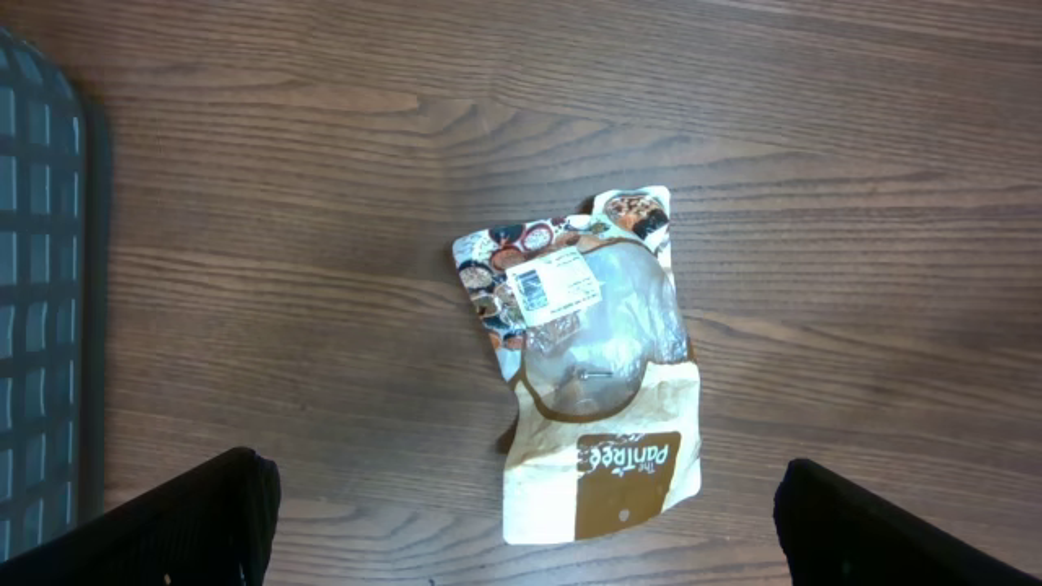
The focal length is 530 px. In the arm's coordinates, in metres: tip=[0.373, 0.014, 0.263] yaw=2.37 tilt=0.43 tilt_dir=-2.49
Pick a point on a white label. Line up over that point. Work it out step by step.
White label: at (556, 285)
Going straight down, the gripper lands at: (497, 335)
Error right in the picture ≈ 0.034 m
Error up in the picture ≈ 0.032 m
Picture right, in the arm's axes = (cos(yaw), sin(yaw)) = (cos(2.37), sin(2.37)) = (-0.717, 0.697)
Picture up, in the arm's axes = (-sin(yaw), cos(yaw)) = (-0.697, -0.717)
Move = error right × picture right + error up × picture up = 0.034 × (-0.717, 0.697) + 0.032 × (-0.697, -0.717) = (-0.047, 0.001) m
Target = tip + move = (0.373, 0.014) + (-0.047, 0.001) = (0.326, 0.015) m
Length of the move = √((-0.047)² + 0.001²) = 0.047 m
Lined up to begin with (within 0.02 m)? 0.047 ≥ 0.02, so no
